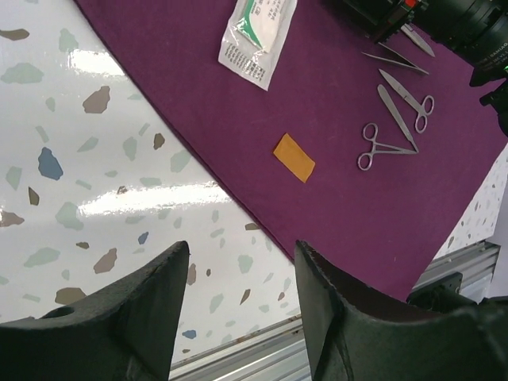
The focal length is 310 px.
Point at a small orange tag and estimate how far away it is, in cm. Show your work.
Location: (294, 157)
Opposite edges: (286, 167), (302, 150)
Size in the image = sqrt((302 - 286)**2 + (167 - 150)**2) = 23 px
Actual size ~ 2.5 cm
Distance from the camera = focal length * actual size / size in the image = 310 * 2.5 / 23 = 33.7 cm
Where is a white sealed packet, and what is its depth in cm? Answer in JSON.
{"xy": [258, 36], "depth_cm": 25.8}
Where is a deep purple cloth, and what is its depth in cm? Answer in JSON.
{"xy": [333, 182], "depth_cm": 35.6}
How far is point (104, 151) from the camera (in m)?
0.218
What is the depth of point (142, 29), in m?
0.209
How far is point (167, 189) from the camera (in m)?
0.250
